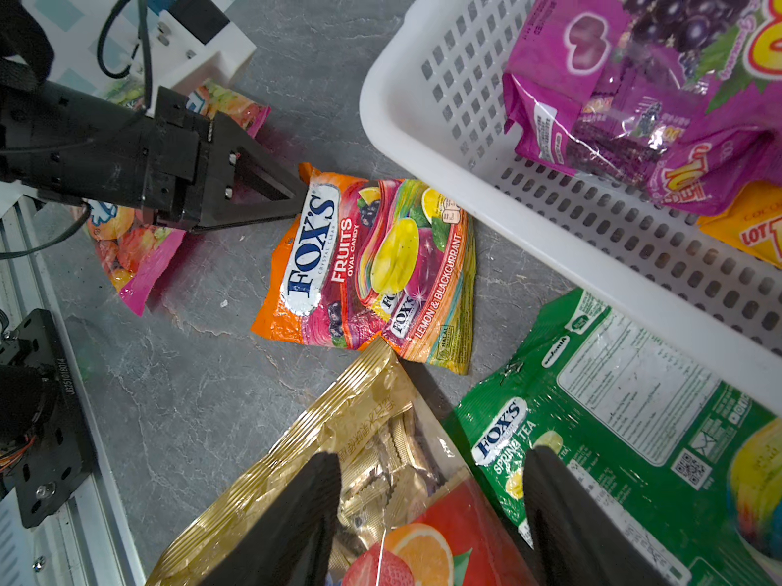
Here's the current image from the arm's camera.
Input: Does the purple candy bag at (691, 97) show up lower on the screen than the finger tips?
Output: No.
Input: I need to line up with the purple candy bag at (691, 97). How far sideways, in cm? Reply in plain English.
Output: Lining my fingers up with the purple candy bag takes a sideways move of 13.2 cm to the right.
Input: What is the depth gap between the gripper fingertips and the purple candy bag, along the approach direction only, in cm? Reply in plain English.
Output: Counting only the direction the gripper points, the purple candy bag is ahead of the jaw tips by 13.2 cm.
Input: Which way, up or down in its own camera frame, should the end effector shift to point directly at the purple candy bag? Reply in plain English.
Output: Going by the hand-eye camera, the hand must shift toward the purple candy bag up.
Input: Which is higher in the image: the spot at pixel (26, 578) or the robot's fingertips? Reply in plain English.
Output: In the image, the robot's fingertips appear higher than the spot at pixel (26, 578).
